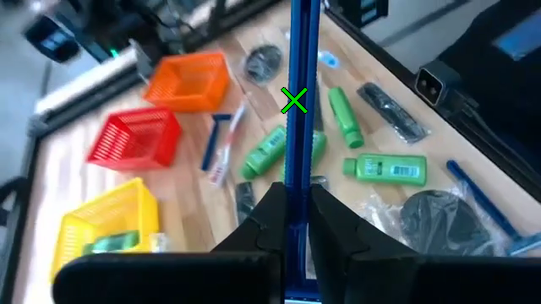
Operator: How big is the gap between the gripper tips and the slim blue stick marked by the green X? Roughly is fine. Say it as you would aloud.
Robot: Four centimetres.
